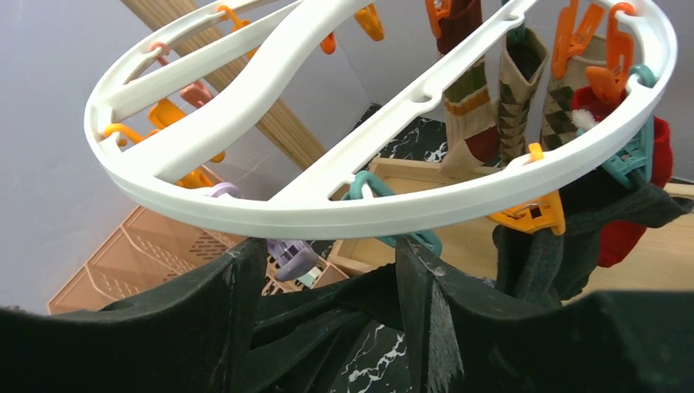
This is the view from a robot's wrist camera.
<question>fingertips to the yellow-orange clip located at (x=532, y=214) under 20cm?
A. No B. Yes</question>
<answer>B</answer>
